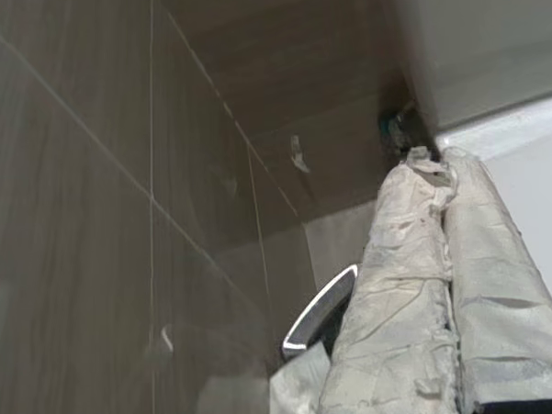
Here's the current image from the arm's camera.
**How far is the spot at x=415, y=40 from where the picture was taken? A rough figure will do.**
0.58 metres.

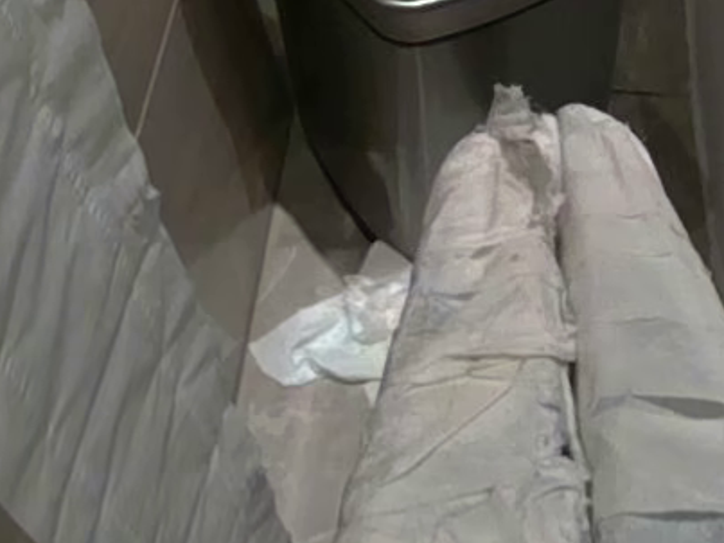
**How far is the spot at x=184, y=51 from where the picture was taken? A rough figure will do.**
0.66 metres.

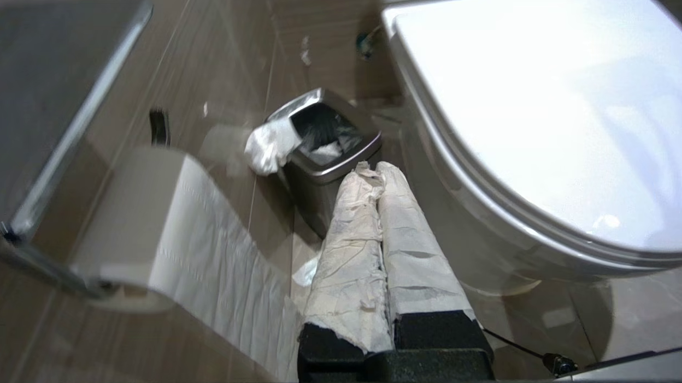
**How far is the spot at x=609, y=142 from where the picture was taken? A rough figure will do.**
0.41 metres.

